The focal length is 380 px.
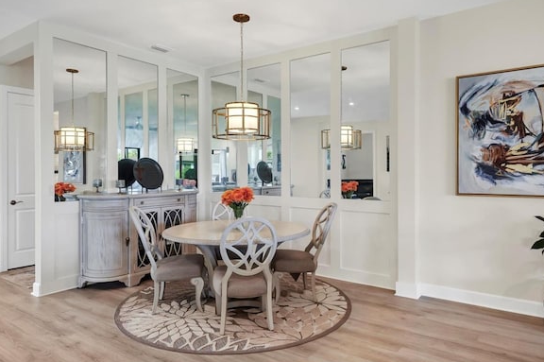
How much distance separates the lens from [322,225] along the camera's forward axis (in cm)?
454

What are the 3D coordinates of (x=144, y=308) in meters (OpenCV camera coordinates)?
(-1.14, 1.15, 3.43)

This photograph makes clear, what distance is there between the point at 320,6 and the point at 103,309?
338cm

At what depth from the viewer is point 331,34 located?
4176 millimetres

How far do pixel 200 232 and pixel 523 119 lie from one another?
2.98 m

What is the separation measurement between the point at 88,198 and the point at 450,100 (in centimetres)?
377

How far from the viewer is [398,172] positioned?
385cm

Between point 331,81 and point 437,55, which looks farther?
point 331,81

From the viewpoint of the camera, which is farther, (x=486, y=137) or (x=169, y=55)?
(x=169, y=55)

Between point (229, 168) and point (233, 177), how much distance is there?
14cm

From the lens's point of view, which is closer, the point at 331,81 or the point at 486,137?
the point at 486,137

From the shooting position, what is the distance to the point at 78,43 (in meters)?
4.11

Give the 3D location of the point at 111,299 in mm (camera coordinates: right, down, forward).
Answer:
(-1559, 1150, 3725)

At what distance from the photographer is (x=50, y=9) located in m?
3.57

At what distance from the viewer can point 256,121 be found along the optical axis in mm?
3580

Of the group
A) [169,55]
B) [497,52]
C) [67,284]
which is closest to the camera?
[497,52]

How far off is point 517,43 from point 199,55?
138 inches

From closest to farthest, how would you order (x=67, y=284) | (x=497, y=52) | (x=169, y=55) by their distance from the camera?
1. (x=497, y=52)
2. (x=67, y=284)
3. (x=169, y=55)

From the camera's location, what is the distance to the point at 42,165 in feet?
12.5

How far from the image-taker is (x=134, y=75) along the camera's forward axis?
4688 millimetres

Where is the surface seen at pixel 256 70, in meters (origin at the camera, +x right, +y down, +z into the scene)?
(-0.21, -1.47, 5.04)

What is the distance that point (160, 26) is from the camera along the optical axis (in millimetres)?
3957

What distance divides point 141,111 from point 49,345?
2870 millimetres
